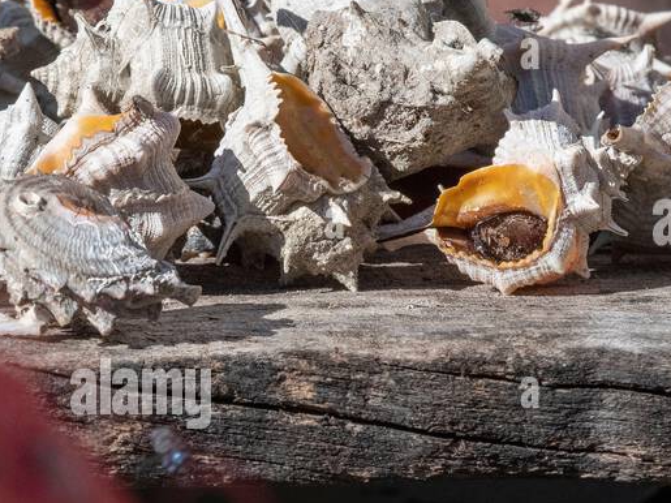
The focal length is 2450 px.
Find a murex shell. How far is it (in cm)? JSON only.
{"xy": [295, 180], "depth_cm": 60.7}
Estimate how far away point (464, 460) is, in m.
0.533
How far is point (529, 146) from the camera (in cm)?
62.8
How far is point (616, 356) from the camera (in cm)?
53.9
